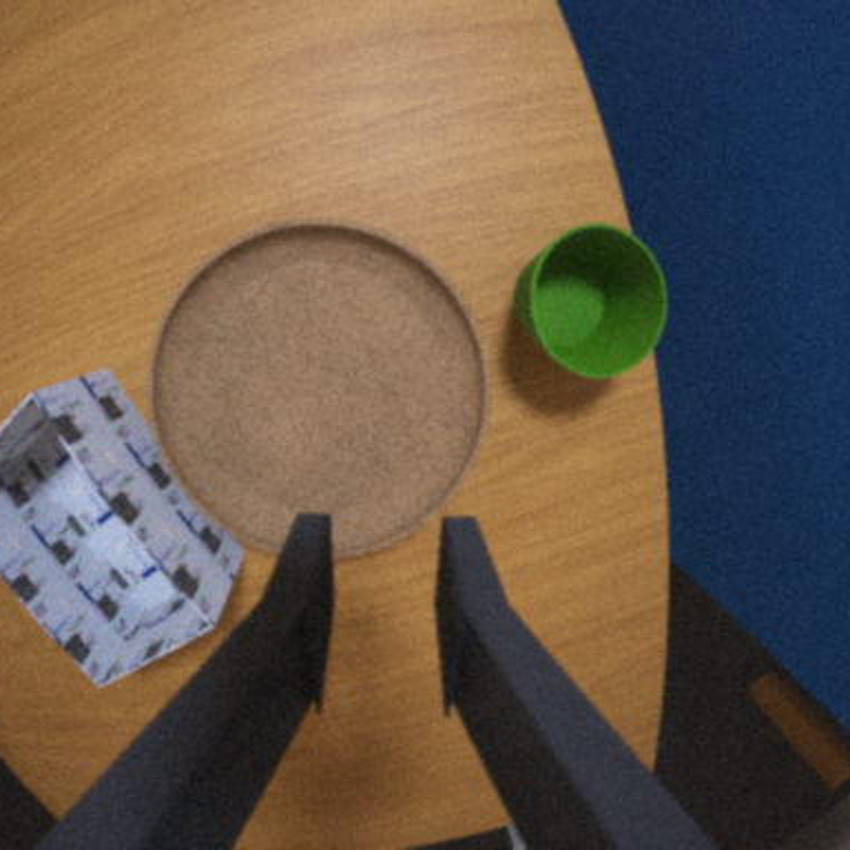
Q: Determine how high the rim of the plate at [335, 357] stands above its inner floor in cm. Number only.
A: 2.1
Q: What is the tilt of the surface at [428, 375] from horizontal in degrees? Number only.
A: 0
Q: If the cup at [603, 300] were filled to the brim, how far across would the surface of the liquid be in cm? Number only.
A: 8.2
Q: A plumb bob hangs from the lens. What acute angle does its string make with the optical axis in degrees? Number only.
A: 16
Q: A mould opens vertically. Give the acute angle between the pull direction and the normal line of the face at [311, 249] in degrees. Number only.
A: 29
